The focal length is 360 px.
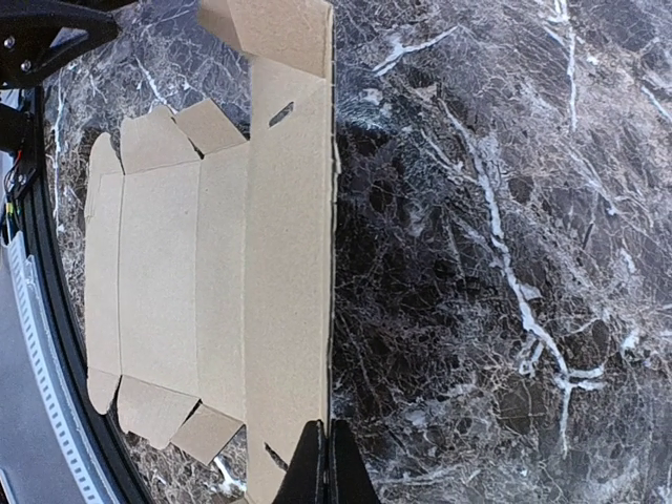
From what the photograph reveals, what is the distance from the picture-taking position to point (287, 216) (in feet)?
0.473

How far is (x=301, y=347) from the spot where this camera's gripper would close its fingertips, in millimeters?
43

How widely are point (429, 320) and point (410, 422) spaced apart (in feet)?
0.202

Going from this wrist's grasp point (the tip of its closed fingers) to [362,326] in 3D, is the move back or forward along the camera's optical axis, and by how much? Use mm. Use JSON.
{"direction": "forward", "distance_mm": 113}

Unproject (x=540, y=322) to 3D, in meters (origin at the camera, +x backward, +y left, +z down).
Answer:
(-0.174, -0.119, 0.039)

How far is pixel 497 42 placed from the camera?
197 mm

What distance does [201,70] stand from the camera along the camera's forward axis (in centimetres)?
27.4

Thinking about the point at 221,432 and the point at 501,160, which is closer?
the point at 501,160

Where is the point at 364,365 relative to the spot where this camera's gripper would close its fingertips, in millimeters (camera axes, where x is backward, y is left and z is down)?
(-109, -22, 14)

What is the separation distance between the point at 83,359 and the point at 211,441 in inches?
6.56

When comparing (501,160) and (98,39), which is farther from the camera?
(501,160)

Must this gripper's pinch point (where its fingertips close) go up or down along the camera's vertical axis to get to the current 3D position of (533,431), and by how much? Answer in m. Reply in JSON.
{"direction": "down", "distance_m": 0.051}

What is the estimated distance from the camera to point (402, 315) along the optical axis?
200mm

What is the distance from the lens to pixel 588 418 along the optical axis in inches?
6.15

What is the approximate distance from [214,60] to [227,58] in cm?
1.4

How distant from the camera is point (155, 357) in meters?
0.248

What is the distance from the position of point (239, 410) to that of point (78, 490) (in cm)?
28.0

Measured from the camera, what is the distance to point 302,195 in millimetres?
136

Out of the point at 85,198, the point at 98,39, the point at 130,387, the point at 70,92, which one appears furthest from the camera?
the point at 70,92

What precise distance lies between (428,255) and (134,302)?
0.224m

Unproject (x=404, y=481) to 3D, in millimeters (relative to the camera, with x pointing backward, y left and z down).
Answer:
(-186, -48, 139)

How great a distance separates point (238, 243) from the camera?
225mm

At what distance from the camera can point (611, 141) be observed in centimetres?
16.8

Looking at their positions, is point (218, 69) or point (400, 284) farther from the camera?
point (218, 69)

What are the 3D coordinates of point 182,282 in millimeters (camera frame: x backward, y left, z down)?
(-243, 103, 21)

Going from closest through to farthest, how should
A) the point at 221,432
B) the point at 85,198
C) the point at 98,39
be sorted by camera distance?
the point at 98,39 < the point at 221,432 < the point at 85,198

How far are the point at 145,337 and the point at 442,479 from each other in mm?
235
